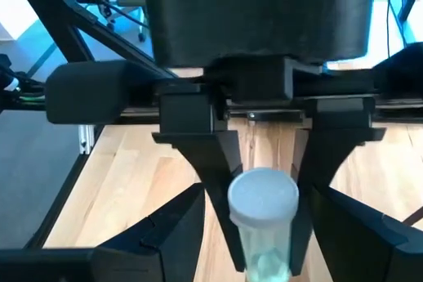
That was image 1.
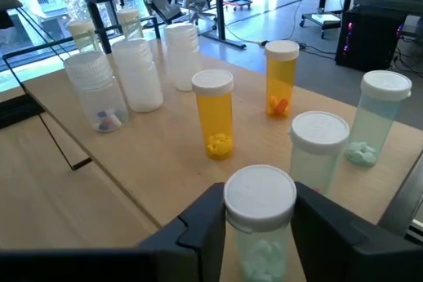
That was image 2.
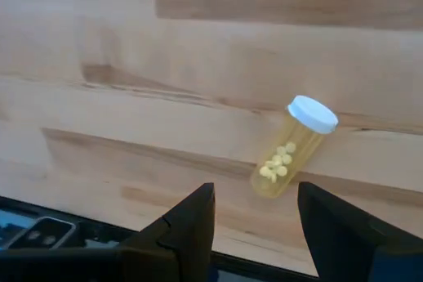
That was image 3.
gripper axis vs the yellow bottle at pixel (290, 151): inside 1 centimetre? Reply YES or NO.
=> NO
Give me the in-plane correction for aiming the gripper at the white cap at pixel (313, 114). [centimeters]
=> Right by 3.1 centimetres, then up by 2.3 centimetres
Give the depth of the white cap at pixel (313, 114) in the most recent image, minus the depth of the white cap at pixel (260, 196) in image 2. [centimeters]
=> 4.9 centimetres
